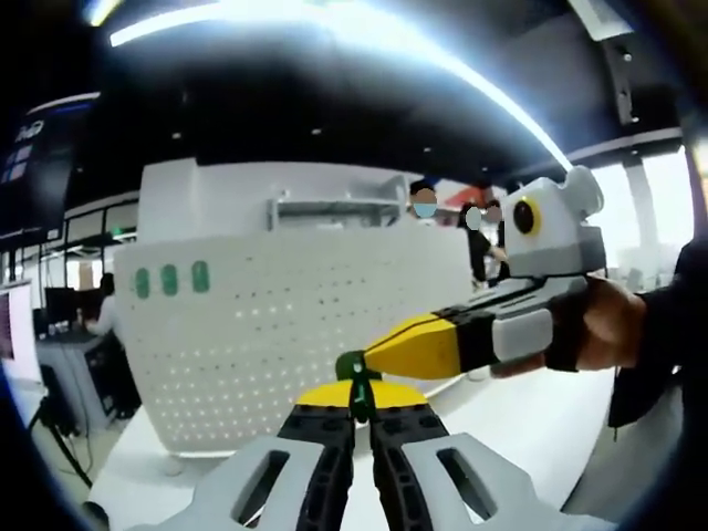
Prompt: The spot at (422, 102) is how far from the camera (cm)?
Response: 206.2

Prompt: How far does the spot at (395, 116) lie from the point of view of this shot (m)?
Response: 2.271

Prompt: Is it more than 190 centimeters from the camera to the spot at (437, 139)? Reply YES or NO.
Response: YES

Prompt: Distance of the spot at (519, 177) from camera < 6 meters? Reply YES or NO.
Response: YES

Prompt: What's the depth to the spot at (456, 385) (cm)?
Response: 47.6

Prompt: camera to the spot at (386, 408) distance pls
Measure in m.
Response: 0.075

